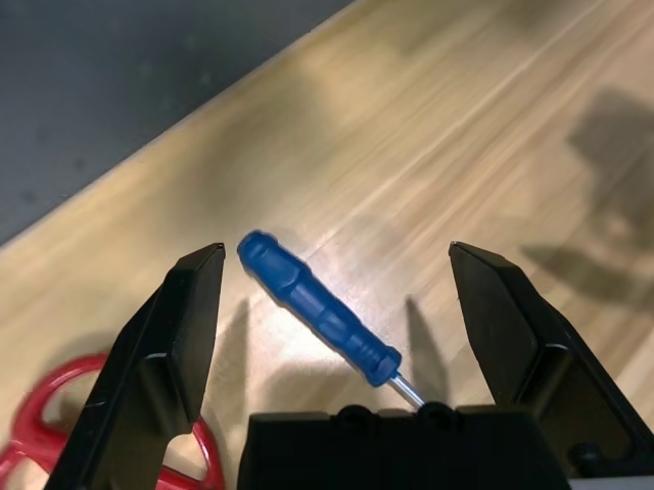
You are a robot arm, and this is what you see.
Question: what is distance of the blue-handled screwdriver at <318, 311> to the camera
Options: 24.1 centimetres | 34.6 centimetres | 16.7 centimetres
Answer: 16.7 centimetres

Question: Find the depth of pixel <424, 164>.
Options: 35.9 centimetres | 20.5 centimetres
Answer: 20.5 centimetres

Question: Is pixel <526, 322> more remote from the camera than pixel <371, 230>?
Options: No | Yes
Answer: No

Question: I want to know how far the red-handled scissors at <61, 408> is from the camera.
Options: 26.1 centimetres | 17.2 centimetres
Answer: 17.2 centimetres

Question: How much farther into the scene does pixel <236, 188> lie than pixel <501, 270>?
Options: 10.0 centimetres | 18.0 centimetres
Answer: 10.0 centimetres

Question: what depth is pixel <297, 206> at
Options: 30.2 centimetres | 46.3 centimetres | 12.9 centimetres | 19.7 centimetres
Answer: 19.7 centimetres

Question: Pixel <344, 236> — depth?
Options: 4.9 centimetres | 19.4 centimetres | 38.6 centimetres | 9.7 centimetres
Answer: 19.4 centimetres

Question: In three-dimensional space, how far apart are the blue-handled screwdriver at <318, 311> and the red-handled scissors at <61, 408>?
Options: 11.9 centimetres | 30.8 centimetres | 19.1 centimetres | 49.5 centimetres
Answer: 11.9 centimetres

